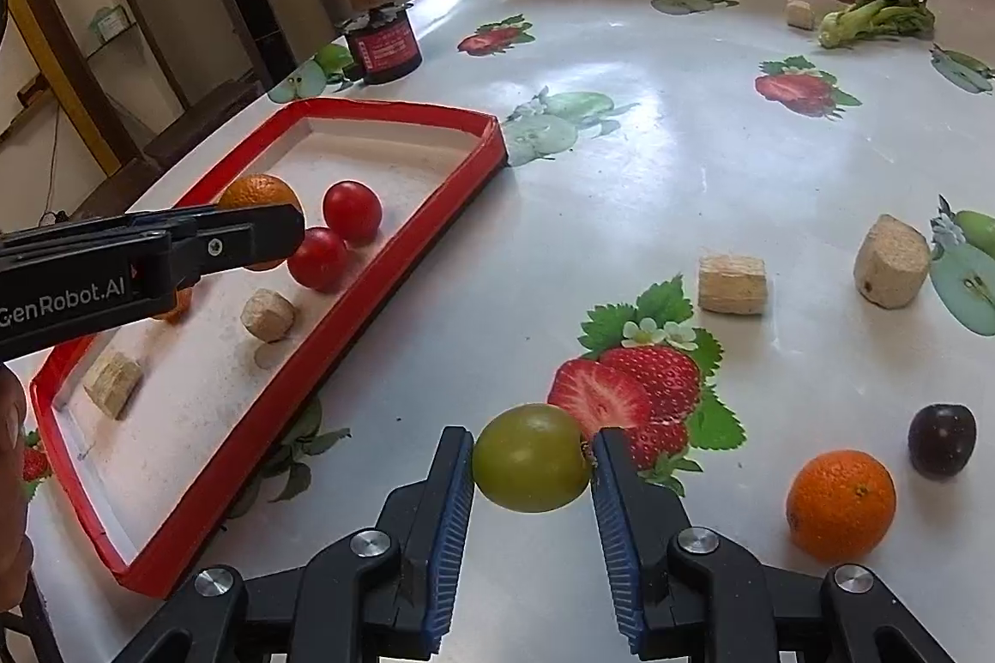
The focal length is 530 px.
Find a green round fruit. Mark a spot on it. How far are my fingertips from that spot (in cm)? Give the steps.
Where the fingertips would meet: at (532, 452), depth: about 12.9 cm
Green round fruit: at (531, 465), depth: about 10.7 cm
Forward = object depth - fingertip depth = 10.7 - 12.9 = -2.2 cm
Right of the fingertips: about -0.1 cm
Down from the fingertips: about -0.3 cm
Total distance = sqrt(forward^2 + right^2 + down^2) = sqrt((-2.2)^2 + (-0.1)^2 + (-0.3)^2) = 2.2 cm
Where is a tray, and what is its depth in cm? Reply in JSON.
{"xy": [150, 480], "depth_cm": 20.3}
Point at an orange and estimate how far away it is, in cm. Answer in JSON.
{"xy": [841, 503], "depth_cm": 12.7}
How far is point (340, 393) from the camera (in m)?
0.218
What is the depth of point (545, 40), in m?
0.407
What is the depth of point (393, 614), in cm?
6.3
